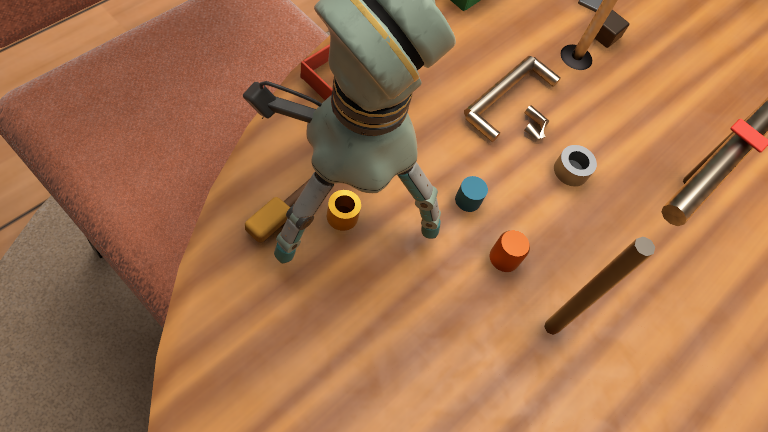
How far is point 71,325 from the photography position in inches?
50.87

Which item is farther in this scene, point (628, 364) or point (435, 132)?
point (435, 132)

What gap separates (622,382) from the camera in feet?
2.066

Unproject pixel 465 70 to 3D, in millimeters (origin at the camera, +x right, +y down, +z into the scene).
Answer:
(96, -172, 785)

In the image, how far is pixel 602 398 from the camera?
0.619 metres

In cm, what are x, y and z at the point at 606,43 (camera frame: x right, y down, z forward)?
(27.9, -21.6, 83.1)

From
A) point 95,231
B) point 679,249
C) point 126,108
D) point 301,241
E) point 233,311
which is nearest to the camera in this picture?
point 233,311

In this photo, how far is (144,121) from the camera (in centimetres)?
94.9

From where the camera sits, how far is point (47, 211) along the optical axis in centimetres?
139.5

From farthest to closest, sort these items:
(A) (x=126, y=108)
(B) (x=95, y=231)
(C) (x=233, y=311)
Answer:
(A) (x=126, y=108), (B) (x=95, y=231), (C) (x=233, y=311)

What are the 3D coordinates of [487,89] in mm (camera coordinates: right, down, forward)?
(121, -148, 776)

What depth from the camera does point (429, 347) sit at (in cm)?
61.7

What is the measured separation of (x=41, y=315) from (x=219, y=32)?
0.679 meters

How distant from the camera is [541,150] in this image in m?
0.746

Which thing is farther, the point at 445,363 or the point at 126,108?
the point at 126,108

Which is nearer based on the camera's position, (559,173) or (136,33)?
(559,173)

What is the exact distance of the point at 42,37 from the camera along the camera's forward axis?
5.326 feet

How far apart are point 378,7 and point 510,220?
0.348m

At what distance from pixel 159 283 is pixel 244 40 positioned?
0.420 meters

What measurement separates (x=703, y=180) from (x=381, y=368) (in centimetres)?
31.2

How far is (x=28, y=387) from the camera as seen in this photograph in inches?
48.34

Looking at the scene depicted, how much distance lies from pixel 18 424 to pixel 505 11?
3.581 ft

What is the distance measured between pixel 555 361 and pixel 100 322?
0.988 meters
